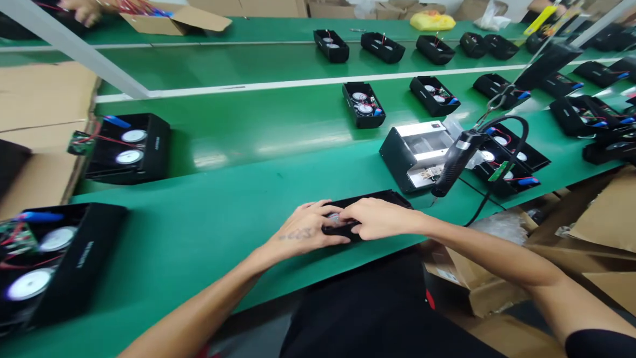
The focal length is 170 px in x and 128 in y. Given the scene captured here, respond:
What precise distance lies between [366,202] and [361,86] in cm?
55.4

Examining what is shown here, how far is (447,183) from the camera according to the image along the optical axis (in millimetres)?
309

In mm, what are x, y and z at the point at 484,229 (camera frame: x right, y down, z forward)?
(786, 331, 656)

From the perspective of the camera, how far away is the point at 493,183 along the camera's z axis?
15.84 inches

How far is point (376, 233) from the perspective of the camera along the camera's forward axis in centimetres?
23.9

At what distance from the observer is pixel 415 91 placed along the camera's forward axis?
577mm

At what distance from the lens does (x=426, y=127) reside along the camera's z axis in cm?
33.3

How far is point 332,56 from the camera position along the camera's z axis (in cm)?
71.0

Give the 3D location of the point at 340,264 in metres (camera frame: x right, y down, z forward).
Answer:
(0.048, 0.233, 0.357)

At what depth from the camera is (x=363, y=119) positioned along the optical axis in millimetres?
513

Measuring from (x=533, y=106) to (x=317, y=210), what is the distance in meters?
1.113

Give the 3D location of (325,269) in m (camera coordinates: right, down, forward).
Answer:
(0.017, 0.242, 0.360)

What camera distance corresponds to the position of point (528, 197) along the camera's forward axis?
375 mm

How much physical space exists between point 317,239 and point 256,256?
0.276 feet

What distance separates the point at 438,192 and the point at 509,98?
729 mm

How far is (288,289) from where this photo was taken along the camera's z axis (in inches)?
14.24
